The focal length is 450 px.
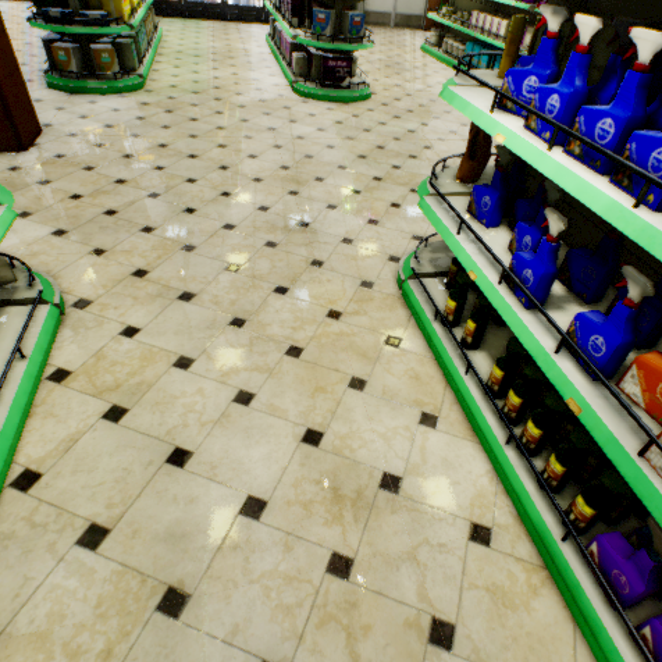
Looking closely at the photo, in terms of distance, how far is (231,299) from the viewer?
302cm

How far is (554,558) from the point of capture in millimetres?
1703

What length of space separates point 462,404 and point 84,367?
207 centimetres

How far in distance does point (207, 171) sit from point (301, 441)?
133 inches

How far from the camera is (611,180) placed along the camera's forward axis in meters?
1.40

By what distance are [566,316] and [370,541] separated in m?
1.27

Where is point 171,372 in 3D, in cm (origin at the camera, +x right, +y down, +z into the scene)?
(-87, 23, 250)

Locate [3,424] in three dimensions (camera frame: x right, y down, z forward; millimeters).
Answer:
(-1426, 413, 2014)

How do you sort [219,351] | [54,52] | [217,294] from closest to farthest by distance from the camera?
[219,351]
[217,294]
[54,52]

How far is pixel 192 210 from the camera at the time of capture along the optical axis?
3936 mm

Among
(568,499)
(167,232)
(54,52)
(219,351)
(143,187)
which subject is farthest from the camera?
(54,52)

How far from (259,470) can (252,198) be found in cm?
287

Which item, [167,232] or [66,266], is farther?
[167,232]

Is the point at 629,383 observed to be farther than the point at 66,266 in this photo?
No

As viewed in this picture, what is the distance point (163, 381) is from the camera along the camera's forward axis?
8.02ft

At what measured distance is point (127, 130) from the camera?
17.4 feet

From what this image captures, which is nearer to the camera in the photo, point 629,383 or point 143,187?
point 629,383

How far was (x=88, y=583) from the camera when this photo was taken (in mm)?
1681

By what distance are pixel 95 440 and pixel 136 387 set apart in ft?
1.14

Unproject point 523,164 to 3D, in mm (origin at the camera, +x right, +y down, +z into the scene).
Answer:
(1047, -898, 2377)

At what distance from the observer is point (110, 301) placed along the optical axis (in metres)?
2.94

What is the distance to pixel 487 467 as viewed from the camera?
83.9 inches

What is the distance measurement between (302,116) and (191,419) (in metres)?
5.23
